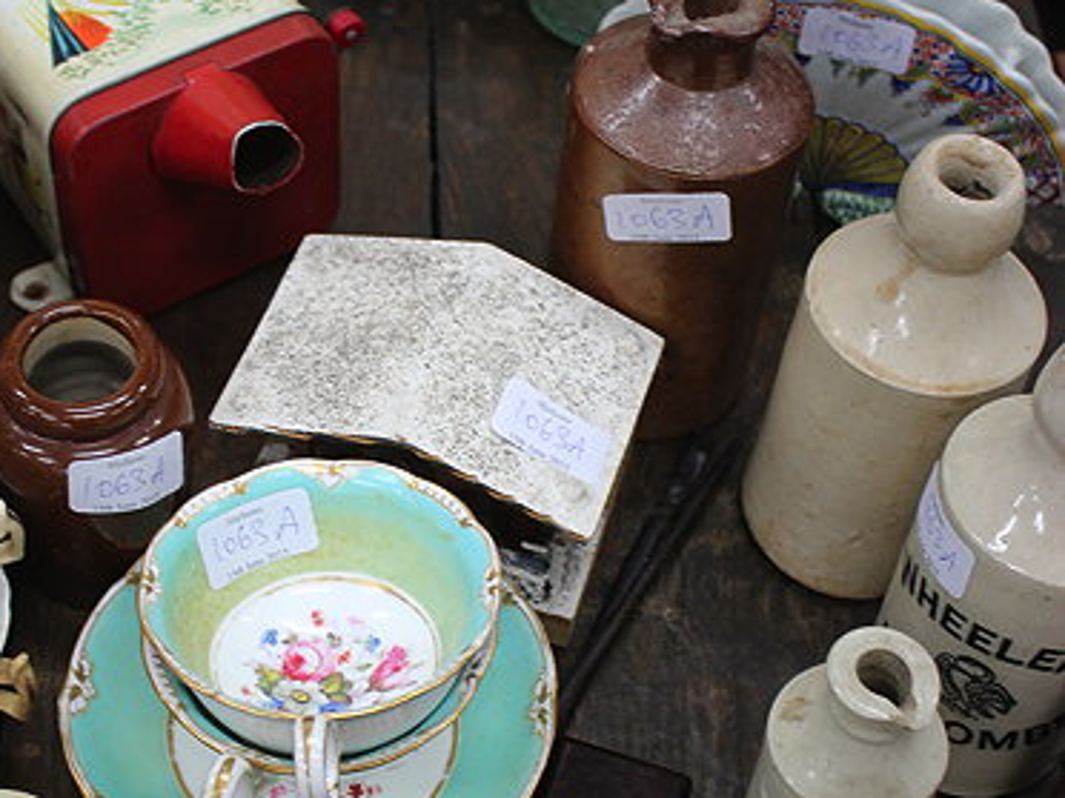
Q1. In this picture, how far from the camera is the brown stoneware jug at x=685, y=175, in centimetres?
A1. 92.4 cm.

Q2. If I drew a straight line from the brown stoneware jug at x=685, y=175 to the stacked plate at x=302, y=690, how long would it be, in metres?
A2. 0.203 m.

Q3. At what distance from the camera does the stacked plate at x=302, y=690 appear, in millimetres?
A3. 867 mm.

